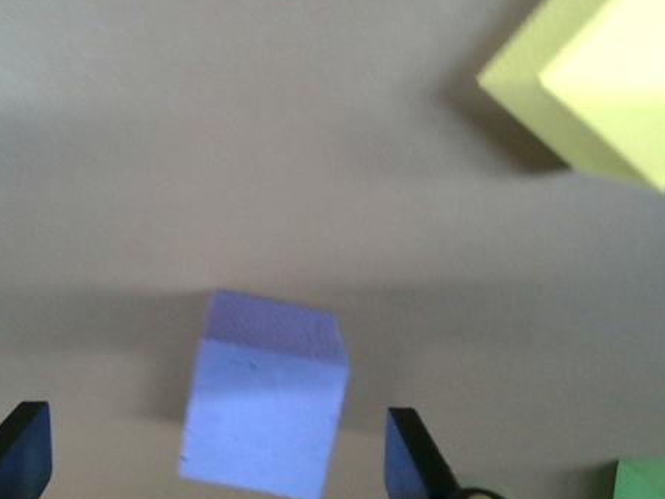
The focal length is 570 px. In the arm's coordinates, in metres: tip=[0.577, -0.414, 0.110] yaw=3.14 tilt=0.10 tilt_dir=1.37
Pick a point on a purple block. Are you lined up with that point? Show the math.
Purple block: pixel (271, 368)
Spot straight below the gripper: (231, 352)
Offset right in the image ≈ 0.016 m
Offset up in the image ≈ -0.007 m
Image right, in the arm's axes = (cos(yaw), sin(yaw)) = (cos(3.14), sin(3.14)) = (-1.000, 0.002)
Image up, in the arm's axes = (-sin(yaw), cos(yaw)) = (-0.002, -1.000)
Move = offset right × image right + offset up × image up = 0.016 × (-1.000, 0.002) + (-0.007) × (-0.002, -1.000) = (-0.016, 0.007) m
Target = tip + move = (0.577, -0.414) + (-0.016, 0.007) = (0.561, -0.407) m
Distance to move = √((-0.016)² + 0.007²) = 0.017 m
Lined up (within 0.02 m)? 0.017 < 0.02, so yes
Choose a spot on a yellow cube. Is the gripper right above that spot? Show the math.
Yellow cube: pixel (611, 69)
Spot straight below the gripper: (231, 352)
Offset right in the image ≈ 0.131 m
Offset up in the image ≈ 0.103 m
Image right, in the arm's axes = (cos(yaw), sin(yaw)) = (cos(3.14), sin(3.14)) = (-1.000, 0.002)
Image up, in the arm's axes = (-sin(yaw), cos(yaw)) = (-0.002, -1.000)
Move = offset right × image right + offset up × image up = 0.131 × (-1.000, 0.002) + 0.103 × (-0.002, -1.000) = (-0.131, -0.103) m
Target = tip + move = (0.577, -0.414) + (-0.131, -0.103) = (0.446, -0.517) m
Distance to move = √((-0.131)² + (-0.103)²) = 0.167 m
Lined up (within 0.02 m)? 0.167 ≥ 0.02, so no
